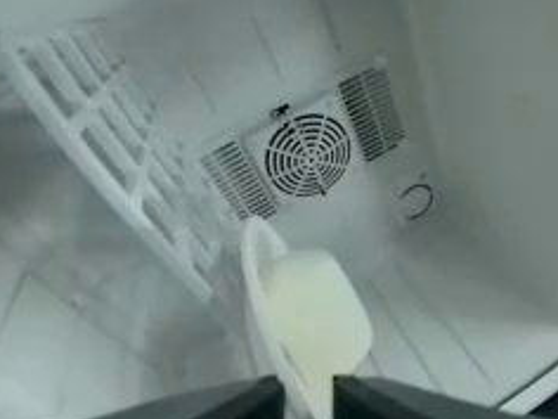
depth of the round fan vent
(in cm) 31.3
Looking at the picture, what's the actual width of the round fan vent? (in cm) 7.6
